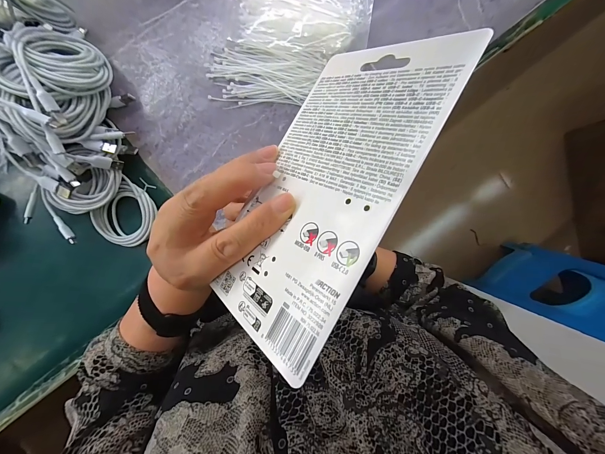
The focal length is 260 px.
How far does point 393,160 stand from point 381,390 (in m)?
0.168

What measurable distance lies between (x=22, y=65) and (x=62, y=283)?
0.890ft

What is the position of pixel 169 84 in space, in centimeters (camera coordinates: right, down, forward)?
(-18.1, -19.4, 34.7)

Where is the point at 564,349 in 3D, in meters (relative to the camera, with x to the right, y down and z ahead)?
(0.577, 0.270, 0.563)

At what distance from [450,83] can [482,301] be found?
29.3 centimetres

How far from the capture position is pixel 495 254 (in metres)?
1.233

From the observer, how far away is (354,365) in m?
0.206

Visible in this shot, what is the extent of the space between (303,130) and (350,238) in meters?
0.088

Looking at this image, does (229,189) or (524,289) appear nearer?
(229,189)

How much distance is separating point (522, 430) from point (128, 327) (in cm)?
32.4

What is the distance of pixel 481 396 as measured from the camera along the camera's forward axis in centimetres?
18.2

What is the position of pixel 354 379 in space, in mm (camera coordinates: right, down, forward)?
(39, 116, 195)

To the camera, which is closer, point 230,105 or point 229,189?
point 229,189

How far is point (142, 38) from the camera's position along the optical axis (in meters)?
0.341

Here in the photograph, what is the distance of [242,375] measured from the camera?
8.37 inches

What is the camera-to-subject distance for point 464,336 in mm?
230

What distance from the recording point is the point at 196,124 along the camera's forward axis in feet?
1.165

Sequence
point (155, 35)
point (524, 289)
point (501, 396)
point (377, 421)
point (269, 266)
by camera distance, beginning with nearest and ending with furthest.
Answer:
1. point (269, 266)
2. point (377, 421)
3. point (501, 396)
4. point (155, 35)
5. point (524, 289)

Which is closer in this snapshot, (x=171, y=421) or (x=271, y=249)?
(x=271, y=249)

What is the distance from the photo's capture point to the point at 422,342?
0.227 metres

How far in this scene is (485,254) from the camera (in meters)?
1.279

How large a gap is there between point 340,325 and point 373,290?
0.097 m

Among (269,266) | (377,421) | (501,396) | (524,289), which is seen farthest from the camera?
(524,289)
